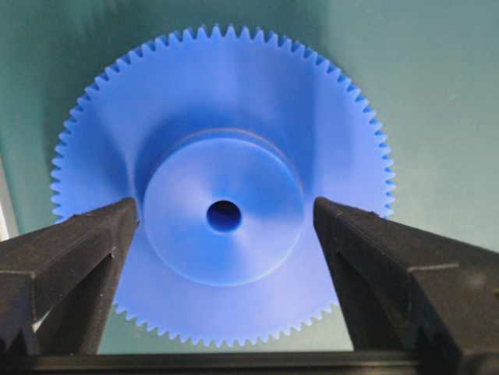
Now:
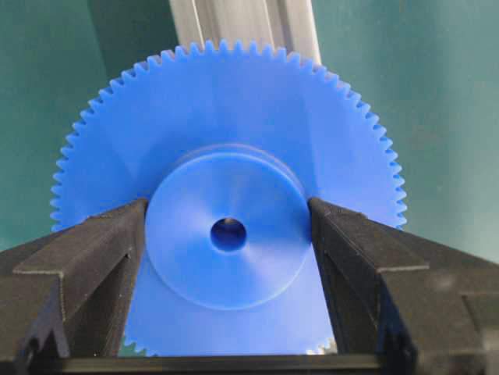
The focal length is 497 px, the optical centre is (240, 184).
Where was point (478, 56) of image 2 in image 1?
out of view
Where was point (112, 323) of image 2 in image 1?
on the gripper
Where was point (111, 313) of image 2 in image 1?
on the gripper
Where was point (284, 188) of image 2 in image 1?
moved
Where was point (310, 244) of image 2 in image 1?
moved
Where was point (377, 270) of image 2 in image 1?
on the gripper
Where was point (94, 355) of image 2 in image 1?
on the gripper
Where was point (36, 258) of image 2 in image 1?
on the gripper
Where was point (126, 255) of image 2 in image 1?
on the gripper
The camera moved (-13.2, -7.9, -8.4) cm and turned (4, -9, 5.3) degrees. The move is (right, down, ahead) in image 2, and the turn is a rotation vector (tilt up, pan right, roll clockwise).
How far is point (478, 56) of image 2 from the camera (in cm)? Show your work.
In image 1: out of view, so can't triangulate
Depth: about 23.6 cm
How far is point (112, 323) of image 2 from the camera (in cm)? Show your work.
In image 1: it moves with the camera, so can't triangulate
Depth: about 12.9 cm
